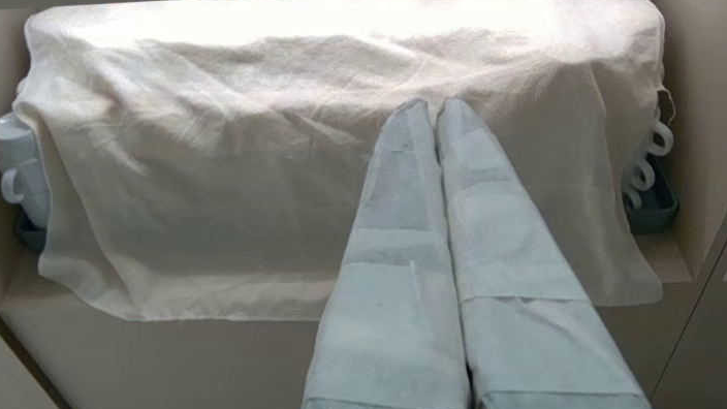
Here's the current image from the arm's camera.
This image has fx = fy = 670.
### Work out how far pixel <524, 109> is from pixel <90, 243>. [millimetres] No need to be exact.
523

### Estimate the real-world distance between pixel <294, 193> and pixel <174, 48>. [millimetres] No need to be exact.
221

### How far away from the viewer does pixel <548, 82> sit in millimetres? No need to be exact.
705

